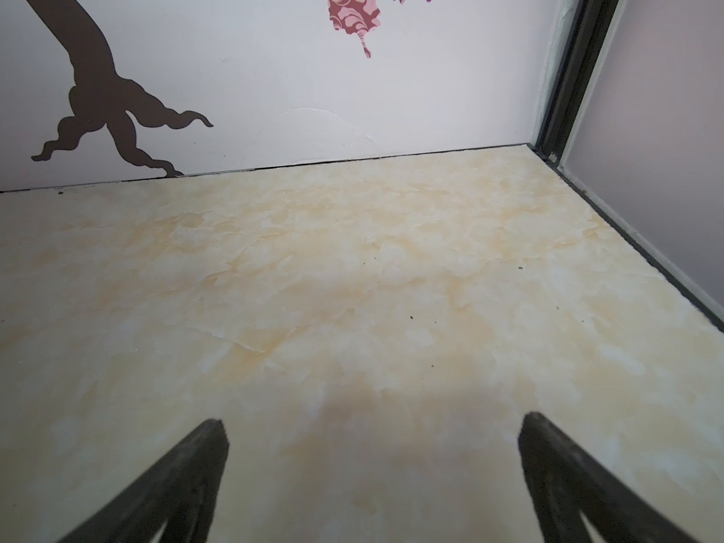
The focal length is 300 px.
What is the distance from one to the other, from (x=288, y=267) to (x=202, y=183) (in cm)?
21.5

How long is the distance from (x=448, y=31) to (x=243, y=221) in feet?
1.111

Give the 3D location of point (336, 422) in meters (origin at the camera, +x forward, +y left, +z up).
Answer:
(0.185, 0.015, -0.083)

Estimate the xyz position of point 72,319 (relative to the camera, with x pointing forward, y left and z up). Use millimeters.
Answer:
(259, 236, -37)

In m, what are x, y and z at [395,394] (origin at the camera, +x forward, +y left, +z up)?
(0.193, -0.021, -0.071)

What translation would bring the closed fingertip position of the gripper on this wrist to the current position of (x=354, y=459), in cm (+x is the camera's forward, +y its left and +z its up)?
(7.5, 0.6, -4.9)

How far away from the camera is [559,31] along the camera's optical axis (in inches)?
14.66

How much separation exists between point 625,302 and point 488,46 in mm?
342

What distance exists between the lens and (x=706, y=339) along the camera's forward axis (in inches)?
7.80

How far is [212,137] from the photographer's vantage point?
1.434ft

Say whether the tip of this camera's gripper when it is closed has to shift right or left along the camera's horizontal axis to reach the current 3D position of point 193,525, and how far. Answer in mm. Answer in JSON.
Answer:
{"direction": "left", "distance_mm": 46}

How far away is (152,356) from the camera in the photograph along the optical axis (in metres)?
0.227

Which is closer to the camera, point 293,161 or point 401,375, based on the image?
point 401,375

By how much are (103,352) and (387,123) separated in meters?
0.398

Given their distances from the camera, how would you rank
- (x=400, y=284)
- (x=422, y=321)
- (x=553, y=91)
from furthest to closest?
(x=553, y=91) → (x=400, y=284) → (x=422, y=321)

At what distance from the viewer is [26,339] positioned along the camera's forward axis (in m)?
0.248

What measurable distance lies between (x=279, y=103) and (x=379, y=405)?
15.37 inches

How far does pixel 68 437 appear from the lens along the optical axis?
0.193 metres

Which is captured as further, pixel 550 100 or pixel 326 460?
pixel 550 100

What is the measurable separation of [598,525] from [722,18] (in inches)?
15.19

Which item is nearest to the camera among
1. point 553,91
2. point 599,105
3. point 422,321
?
point 422,321

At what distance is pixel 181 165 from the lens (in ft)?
1.493

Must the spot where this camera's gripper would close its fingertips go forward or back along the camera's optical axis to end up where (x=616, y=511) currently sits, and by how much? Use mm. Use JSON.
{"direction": "back", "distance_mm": 36}

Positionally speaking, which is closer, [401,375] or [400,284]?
[401,375]

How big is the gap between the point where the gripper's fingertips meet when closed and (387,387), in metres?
0.103

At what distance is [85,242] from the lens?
1.085ft

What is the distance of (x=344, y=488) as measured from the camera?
162mm
